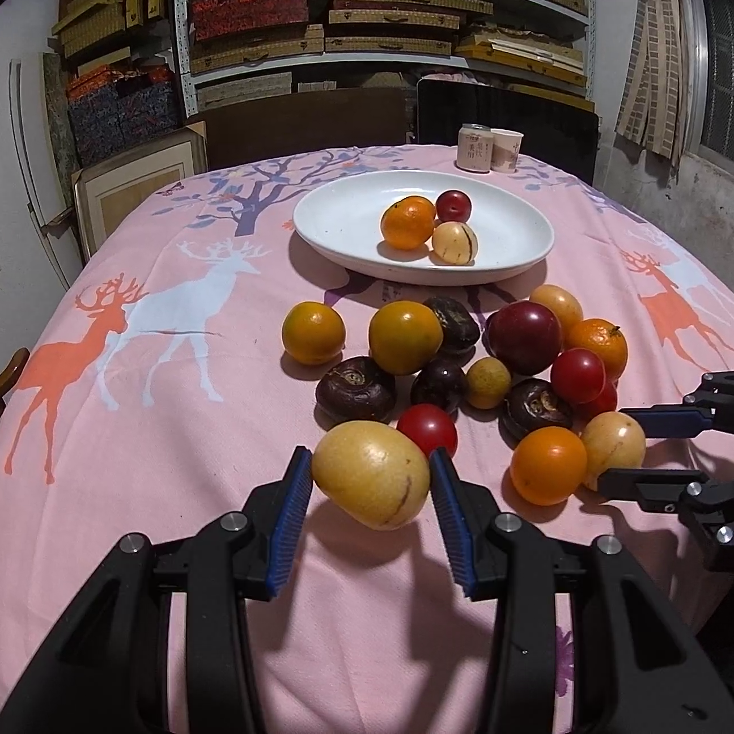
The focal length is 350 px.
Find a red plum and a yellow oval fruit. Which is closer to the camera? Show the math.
Red plum: pixel (453, 206), depth ≈ 31.4 cm
Yellow oval fruit: pixel (370, 475), depth ≈ 10.5 cm
Compare the depths: 10.5 < 31.4
Answer: yellow oval fruit
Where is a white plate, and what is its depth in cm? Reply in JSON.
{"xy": [335, 224], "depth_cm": 33.8}
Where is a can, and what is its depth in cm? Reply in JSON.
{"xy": [472, 148], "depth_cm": 51.3}
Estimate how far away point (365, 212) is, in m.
0.366
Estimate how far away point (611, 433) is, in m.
0.135
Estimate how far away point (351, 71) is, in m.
1.063
